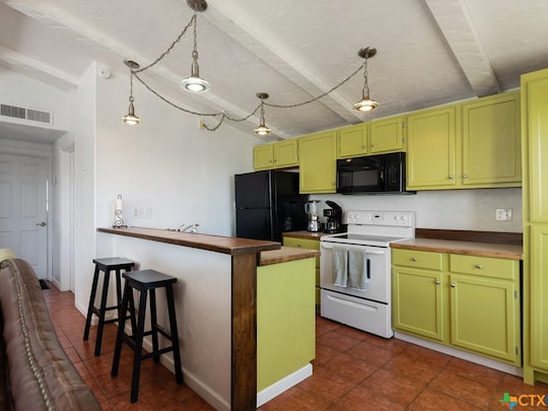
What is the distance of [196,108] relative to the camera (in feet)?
12.8

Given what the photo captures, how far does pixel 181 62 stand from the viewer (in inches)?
117

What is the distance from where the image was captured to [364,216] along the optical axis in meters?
3.60

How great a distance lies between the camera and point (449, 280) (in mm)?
2499

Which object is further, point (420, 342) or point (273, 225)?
point (273, 225)

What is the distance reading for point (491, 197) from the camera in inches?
112

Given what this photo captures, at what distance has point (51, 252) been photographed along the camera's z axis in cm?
461

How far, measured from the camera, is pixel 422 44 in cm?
234

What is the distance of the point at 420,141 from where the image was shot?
2.97m

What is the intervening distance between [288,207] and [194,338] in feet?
7.52

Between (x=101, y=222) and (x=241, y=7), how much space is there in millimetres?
2421

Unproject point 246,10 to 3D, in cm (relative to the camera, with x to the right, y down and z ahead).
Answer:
(-21, -144, 222)

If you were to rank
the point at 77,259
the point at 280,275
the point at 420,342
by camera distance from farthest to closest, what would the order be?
the point at 77,259 > the point at 420,342 > the point at 280,275

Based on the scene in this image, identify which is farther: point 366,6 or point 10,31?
point 10,31

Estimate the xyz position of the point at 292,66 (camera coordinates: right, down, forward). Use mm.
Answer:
(163, -1241, 2703)

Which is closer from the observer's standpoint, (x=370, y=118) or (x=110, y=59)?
(x=110, y=59)

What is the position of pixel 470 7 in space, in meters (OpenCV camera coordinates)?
(1.23, -1.24, 1.95)

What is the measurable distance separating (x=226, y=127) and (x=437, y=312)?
3.37 metres

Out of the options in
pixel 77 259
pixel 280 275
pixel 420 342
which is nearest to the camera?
pixel 280 275

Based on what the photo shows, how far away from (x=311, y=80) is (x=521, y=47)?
1.56 meters

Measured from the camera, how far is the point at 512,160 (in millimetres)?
2464

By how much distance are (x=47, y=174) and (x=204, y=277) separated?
13.8 ft

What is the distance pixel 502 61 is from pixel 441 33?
1.94 ft
